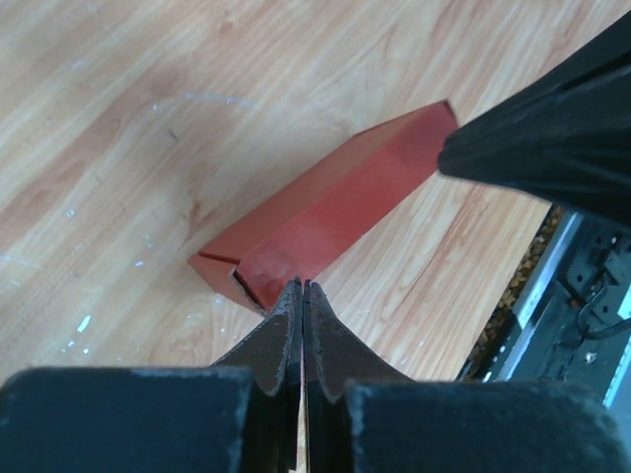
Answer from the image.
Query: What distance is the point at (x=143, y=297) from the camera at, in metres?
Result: approx. 0.216 metres
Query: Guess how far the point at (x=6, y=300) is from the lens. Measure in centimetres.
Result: approx. 19.1 centimetres
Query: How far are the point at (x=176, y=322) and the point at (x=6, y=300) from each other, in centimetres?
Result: approx. 7.8 centimetres
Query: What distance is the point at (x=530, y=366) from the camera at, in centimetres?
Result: approx. 32.6 centimetres
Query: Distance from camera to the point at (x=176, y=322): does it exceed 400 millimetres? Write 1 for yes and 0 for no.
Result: 0
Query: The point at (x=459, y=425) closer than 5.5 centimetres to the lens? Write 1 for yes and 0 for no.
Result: 1
